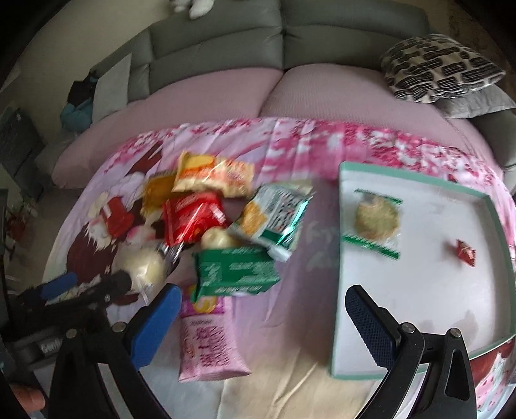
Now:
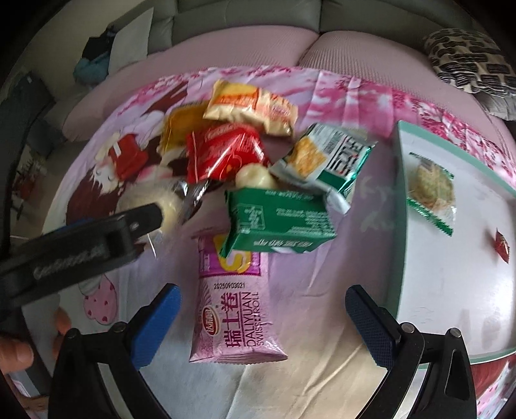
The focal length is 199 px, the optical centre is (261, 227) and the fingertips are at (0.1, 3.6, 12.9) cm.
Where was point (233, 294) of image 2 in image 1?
[204, 328]
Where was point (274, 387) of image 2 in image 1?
[249, 400]
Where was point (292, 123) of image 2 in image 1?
[247, 183]
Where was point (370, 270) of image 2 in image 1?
[318, 302]
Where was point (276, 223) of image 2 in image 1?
[229, 275]
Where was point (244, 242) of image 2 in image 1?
[207, 291]
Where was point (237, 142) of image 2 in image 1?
[200, 210]
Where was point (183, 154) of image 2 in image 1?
[162, 217]
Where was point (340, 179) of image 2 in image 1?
[277, 235]
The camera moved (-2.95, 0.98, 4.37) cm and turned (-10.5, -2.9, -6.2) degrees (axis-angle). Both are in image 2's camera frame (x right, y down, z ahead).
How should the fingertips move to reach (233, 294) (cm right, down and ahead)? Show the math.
Same point in image 1: (204, 328)
Lens distortion: too large to triangulate
Depth ≈ 11.5 cm
Right of the camera ≈ -1.7 cm
Down from the camera ≈ 4.1 cm
From the fingertips = (right, down, depth) − fingertips = (-1.7, 4.1, 11.5) − (0.1, 3.6, 12.9) = (-1.8, 0.5, -1.4) cm
Between the fingers? yes
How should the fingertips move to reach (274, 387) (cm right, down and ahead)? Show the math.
Same point in image 1: (249, 400)
Lens distortion: too large to triangulate
Depth ≈ 11.2 cm
Right of the camera ≈ 1.0 cm
Down from the camera ≈ 11.9 cm
From the fingertips = (right, down, depth) − fingertips = (1.0, 11.9, 11.2) − (0.1, 3.6, 12.9) = (0.9, 8.3, -1.7) cm
Between the fingers? no
